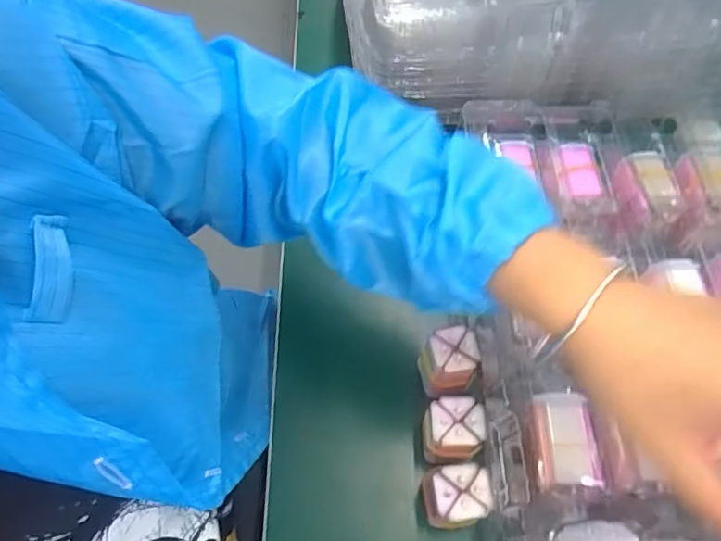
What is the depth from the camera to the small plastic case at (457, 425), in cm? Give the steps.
Edges: (453, 396), (453, 461)
Actual size across the view ≈ 4.3 cm
Apparent size = 461 - 396 = 65 px
Focal length ≈ 540 px
Depth = focal length * actual size / apparent size = 540 * 4.3 / 65 = 35.7 cm
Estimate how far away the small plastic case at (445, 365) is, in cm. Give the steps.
Edges: (449, 325), (449, 394)
Actual size across the view ≈ 4.9 cm
Apparent size = 394 - 325 = 69 px
Depth = focal length * actual size / apparent size = 540 * 4.9 / 69 = 38.3 cm
